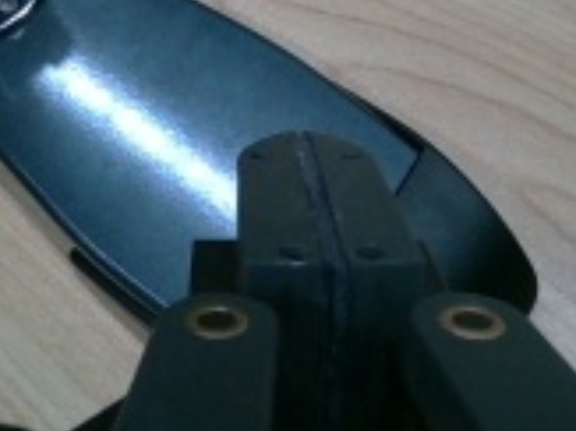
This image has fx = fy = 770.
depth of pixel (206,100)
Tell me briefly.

Pixel (206,100) has a depth from the camera of 12.6 cm.

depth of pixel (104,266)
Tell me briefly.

Pixel (104,266) has a depth from the camera of 11.8 cm.

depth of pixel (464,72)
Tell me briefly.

Pixel (464,72) has a depth from the camera of 14.1 cm.

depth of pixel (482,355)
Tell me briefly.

Pixel (482,355) has a depth from the camera of 6.7 cm.

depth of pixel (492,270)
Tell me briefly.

Pixel (492,270) has a depth from the camera of 9.8 cm.

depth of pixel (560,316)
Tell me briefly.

Pixel (560,316) has a depth from the camera of 12.4 cm.

